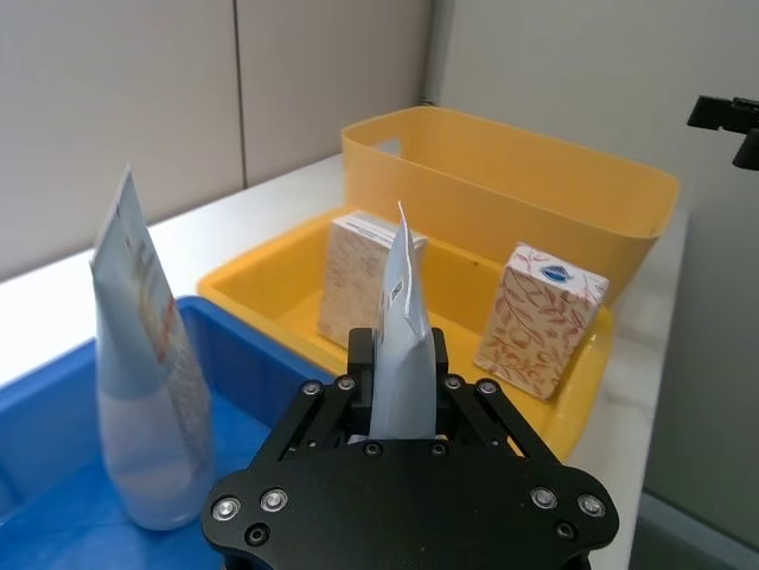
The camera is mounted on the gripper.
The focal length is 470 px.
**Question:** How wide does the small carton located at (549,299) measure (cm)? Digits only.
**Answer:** 6.2

